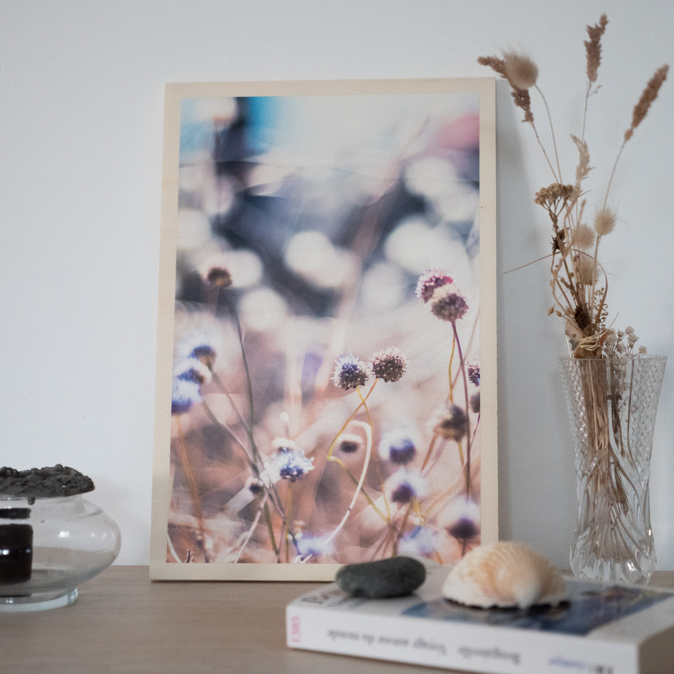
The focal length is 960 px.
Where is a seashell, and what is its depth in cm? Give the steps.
Location: (504, 577)
Edges: (447, 577), (563, 579)
Apparent size = √((563 − 447)² + (579 − 577)²) = 116 px
True size ≈ 7.5 cm
Depth = focal length × true size ÷ apparent size = 960 × 7.5 ÷ 116 = 62.1 cm
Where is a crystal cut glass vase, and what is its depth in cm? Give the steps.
Location: (612, 463)
Edges: (612, 360), (614, 580)
Apparent size = √((614 − 612)² + (580 − 360)²) = 220 px
True size ≈ 17.3 cm
Depth = focal length × true size ÷ apparent size = 960 × 17.3 ÷ 220 = 75.5 cm
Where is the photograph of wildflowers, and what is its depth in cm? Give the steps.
Location: (325, 330)
Edges: (315, 563), (335, 98)
Apparent size = √((335 − 315)² + (563 − 98)²) = 465 px
True size ≈ 40.0 cm
Depth = focal length × true size ÷ apparent size = 960 × 40.0 ÷ 465 = 82.6 cm
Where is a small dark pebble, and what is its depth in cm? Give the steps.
Location: (381, 577)
Edges: (337, 581), (425, 573)
Apparent size = √((425 − 337)² + (581 − 573)²) = 88 px
True size ≈ 5.9 cm
Depth = focal length × true size ÷ apparent size = 960 × 5.9 ÷ 88 = 64.4 cm
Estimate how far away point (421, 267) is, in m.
0.83
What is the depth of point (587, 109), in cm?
85.8
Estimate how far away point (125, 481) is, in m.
0.86
